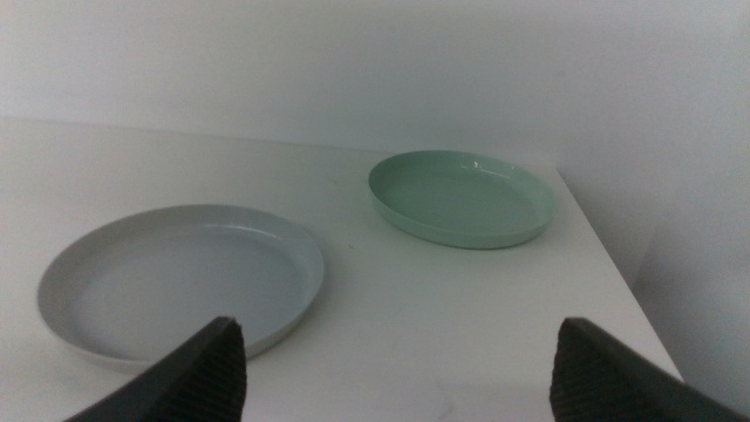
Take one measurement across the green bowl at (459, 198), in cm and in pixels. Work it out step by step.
True size ≈ 18.2 cm
Opposite edges: (369, 186), (553, 213)
Size in pixels = sqrt((553 - 369)^2 + (213 - 186)^2) = 186 px
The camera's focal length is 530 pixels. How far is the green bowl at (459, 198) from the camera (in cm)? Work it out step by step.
Depth = focal length * true size / size in pixels = 530 * 18.2 / 186 = 51.9 cm
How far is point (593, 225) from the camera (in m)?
0.693
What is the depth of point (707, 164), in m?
0.592
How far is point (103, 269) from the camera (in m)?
0.400
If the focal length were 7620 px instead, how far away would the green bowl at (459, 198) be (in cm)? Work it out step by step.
Depth = focal length * true size / size in pixels = 7620 * 18.2 / 186 = 745.6 cm
